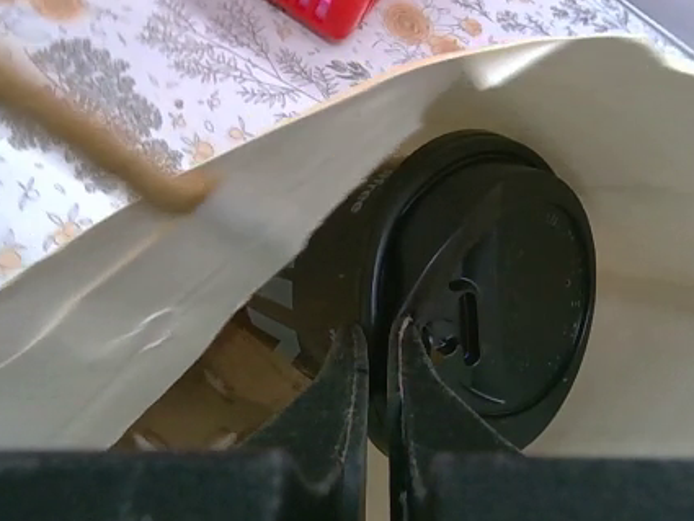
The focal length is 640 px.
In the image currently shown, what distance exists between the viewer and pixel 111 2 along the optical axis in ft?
1.467

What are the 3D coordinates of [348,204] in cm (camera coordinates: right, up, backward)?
(0.1, 1.3, -15.6)

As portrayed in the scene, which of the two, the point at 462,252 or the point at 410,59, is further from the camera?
the point at 410,59

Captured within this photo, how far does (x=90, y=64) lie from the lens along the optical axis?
426mm

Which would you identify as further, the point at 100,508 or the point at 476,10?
the point at 476,10

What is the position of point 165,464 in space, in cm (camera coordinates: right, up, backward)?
(-1.0, -1.1, -3.5)

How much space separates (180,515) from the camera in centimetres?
3.3

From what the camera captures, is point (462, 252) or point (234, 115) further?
point (234, 115)

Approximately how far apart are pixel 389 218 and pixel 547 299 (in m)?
0.058

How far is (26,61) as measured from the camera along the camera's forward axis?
1.365 feet

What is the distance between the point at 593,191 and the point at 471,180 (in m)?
0.059

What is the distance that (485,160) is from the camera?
16.0 centimetres

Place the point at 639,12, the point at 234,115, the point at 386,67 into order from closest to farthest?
the point at 234,115 < the point at 386,67 < the point at 639,12

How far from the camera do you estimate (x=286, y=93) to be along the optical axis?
45.6 cm

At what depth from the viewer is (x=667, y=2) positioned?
589 mm

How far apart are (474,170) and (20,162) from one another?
32.9 cm

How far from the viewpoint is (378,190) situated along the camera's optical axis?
0.152 metres

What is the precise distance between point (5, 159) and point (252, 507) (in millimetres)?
414

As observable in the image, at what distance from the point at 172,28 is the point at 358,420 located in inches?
16.67

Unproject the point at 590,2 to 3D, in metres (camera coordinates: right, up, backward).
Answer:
(0.224, 0.238, -0.573)

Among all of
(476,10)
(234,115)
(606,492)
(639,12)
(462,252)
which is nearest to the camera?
(606,492)

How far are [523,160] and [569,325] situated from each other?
51 millimetres

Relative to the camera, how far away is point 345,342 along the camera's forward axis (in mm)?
130
